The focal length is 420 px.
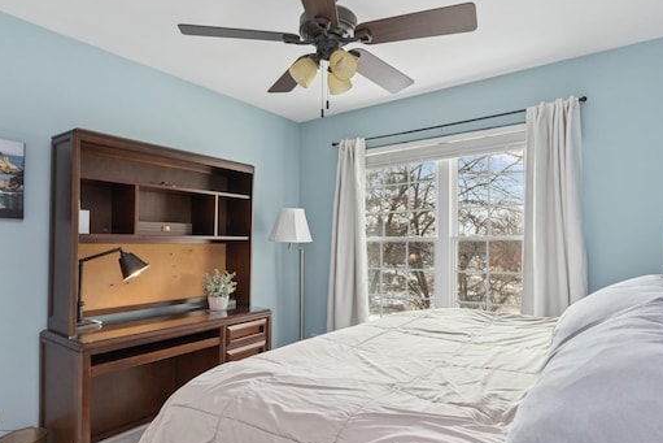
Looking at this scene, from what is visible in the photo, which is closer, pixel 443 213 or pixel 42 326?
pixel 42 326

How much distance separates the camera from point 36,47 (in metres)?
2.56

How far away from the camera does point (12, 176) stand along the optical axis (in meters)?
2.39

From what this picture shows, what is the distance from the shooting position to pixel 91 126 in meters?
2.80

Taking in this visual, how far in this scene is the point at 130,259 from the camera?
2592mm

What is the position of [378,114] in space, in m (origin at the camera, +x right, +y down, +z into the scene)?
(0.45, -1.02, 4.05)

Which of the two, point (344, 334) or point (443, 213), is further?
point (443, 213)

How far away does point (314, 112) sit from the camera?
4.26 m

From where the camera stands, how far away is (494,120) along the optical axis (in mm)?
3402

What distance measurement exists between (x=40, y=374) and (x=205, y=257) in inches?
55.6

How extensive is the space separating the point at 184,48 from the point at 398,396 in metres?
2.65

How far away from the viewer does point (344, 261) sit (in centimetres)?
398

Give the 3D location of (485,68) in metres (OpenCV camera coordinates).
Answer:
(1.17, -1.16, 3.23)

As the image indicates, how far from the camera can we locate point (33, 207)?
2.48 meters

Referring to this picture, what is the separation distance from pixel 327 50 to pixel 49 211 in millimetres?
1945

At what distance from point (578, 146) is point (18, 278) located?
146 inches

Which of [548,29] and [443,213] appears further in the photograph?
[443,213]

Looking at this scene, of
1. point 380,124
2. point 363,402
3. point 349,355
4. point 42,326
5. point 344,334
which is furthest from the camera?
point 380,124

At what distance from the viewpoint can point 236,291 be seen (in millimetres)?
3573

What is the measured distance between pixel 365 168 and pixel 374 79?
1.65 metres

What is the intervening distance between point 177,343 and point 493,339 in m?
1.95

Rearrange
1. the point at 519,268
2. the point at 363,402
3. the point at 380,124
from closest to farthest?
1. the point at 363,402
2. the point at 519,268
3. the point at 380,124

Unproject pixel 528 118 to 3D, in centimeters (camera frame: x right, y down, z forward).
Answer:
(147, -76, 315)
